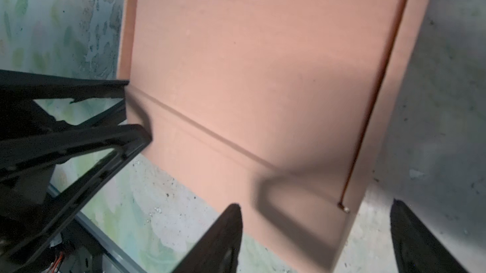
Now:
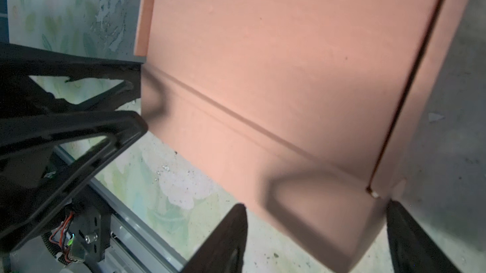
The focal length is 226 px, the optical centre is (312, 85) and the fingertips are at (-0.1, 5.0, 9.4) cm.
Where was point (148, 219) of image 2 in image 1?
[140, 260]
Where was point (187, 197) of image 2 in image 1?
[180, 240]
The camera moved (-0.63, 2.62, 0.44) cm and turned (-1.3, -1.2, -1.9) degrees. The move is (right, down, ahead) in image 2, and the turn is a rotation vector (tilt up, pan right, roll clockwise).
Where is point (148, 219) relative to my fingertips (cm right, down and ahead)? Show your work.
In image 1: (140, 260)
Lens distortion: small, but non-square pixels can throw off triangulation
Depth by eye: about 22.9 cm
Right of the camera: about -16.8 cm
Down from the camera: about 12.7 cm
From the fingertips = (right, down, depth) - fingertips = (-16.8, 12.7, 22.9) - (-0.1, 5.0, 9.4) = (-16.7, 7.7, 13.5) cm
Between the fingers? no
